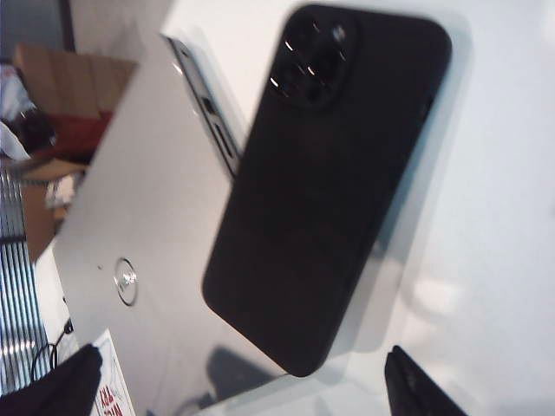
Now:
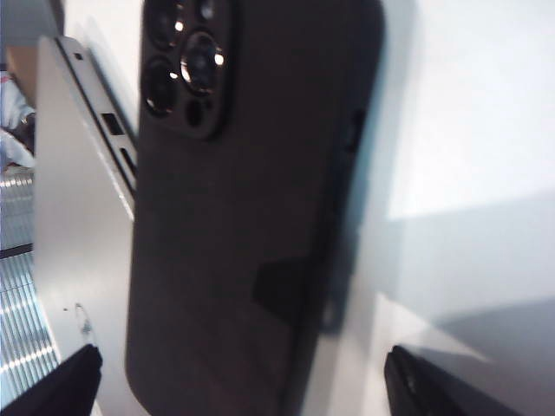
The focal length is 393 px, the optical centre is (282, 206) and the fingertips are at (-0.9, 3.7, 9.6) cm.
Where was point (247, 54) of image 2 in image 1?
[362, 61]
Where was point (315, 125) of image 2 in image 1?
[402, 103]
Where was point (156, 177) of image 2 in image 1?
[269, 136]
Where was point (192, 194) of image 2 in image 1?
[299, 148]
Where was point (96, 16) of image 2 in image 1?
[202, 25]
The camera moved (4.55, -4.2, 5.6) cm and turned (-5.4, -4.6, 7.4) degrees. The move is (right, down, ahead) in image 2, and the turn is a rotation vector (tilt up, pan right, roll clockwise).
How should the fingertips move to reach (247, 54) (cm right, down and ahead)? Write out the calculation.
Same point in image 1: (362, 61)
Lens distortion: small
Corrected for the turn = (362, 61) rotated by (5.4, 4.6, -7.4) degrees = (376, 2)
Disparity in x = 376 - 247 = 129 px
Pixels from centre = 376 - 282 = 94 px
Depth = (focal length * move right - pixels from centre * move ahead) / disparity = (393 * 4.55 - 94 * 5.6) / 129 = (1788.15 - 526.4) / 129 = 1261.75 / 129 = 9.8 cm
Right of the camera = (x - centre x) * depth / focal length = (247 - 282) * 9.8 / 393 = -0.9 cm
Down from the camera = (y - centre y) * depth / focal length = (54 - 206) * 9.8 / 393 = -3.8 cm
Offset = (right, down, depth) - fingertips = (-0.9, -3.8, 9.8) - (-0.9, 3.7, 9.6) = (0.0, -7.5, 0.2) cm
Between the fingers? no
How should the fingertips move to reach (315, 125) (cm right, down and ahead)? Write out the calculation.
Same point in image 1: (402, 103)
Lens distortion: small
Corrected for the turn = (402, 103) rotated by (5.4, 4.6, -7.4) degrees = (424, 41)
Disparity in x = 424 - 315 = 109 px
Pixels from centre = 424 - 282 = 142 px
Depth = (focal length * move right - pixels from centre * move ahead) / disparity = (393 * 4.55 - 142 * 5.6) / 109 = (1788.15 - 795.2) / 109 = 992.95 / 109 = 9.1 cm
Right of the camera = (x - centre x) * depth / focal length = (315 - 282) * 9.1 / 393 = 0.8 cm
Down from the camera = (y - centre y) * depth / focal length = (125 - 206) * 9.1 / 393 = -1.9 cm
Offset = (right, down, depth) - fingertips = (0.8, -1.9, 9.1) - (-0.9, 3.7, 9.6) = (1.7, -5.6, -0.5) cm
Between the fingers? no
